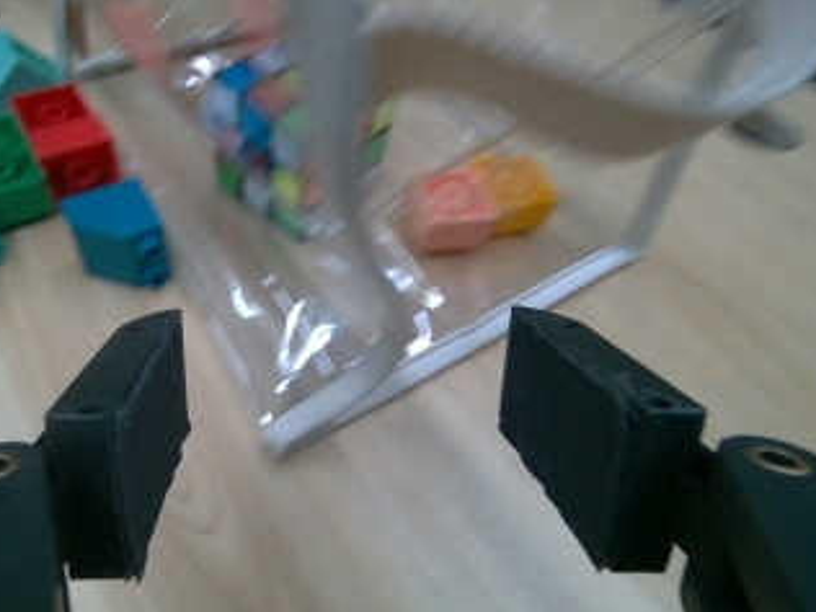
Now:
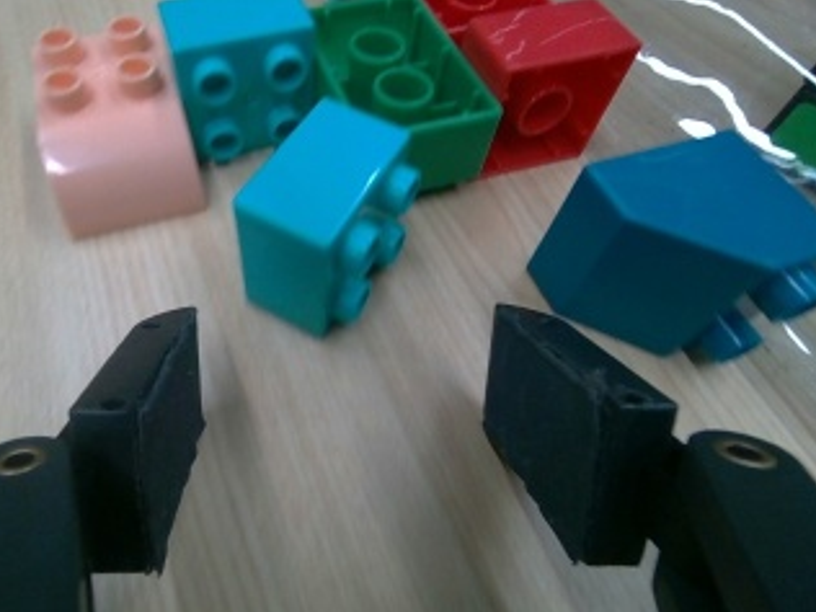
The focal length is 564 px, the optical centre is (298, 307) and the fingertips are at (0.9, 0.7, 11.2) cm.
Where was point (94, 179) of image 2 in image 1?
out of view
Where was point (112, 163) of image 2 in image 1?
out of view
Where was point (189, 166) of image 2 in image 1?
out of view
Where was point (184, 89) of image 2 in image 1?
out of view
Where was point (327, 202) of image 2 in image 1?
out of view
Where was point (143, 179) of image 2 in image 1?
out of view
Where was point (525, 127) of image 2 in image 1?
[71, 185]
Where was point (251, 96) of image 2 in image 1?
out of view
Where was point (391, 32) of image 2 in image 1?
out of view
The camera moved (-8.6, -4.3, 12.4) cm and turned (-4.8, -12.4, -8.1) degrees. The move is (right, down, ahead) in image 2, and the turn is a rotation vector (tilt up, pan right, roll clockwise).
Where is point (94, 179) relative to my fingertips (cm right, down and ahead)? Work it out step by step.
Match in image 1: out of view, so can't triangulate
Depth by eye ≈ 12.2 cm
Right of the camera = (x - centre x) * depth / focal length = (94 - 298) * 12.2 / 564 = -4.4 cm
Down from the camera = (y - centre y) * depth / focal length = (179 - 307) * 12.2 / 564 = -2.8 cm
From the fingertips = (right, down, depth) - fingertips = (-4.4, -2.8, 12.2) - (0.9, 0.7, 11.2) = (-5.3, -3.5, 1.0) cm
Between the fingers? no
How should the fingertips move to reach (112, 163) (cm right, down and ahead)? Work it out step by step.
Match in image 1: out of view, so can't triangulate
Depth by eye ≈ 12.2 cm
Right of the camera = (x - centre x) * depth / focal length = (112 - 298) * 12.2 / 564 = -4.0 cm
Down from the camera = (y - centre y) * depth / focal length = (163 - 307) * 12.2 / 564 = -3.1 cm
From the fingertips = (right, down, depth) - fingertips = (-4.0, -3.1, 12.2) - (0.9, 0.7, 11.2) = (-4.9, -3.8, 1.0) cm
Between the fingers? no
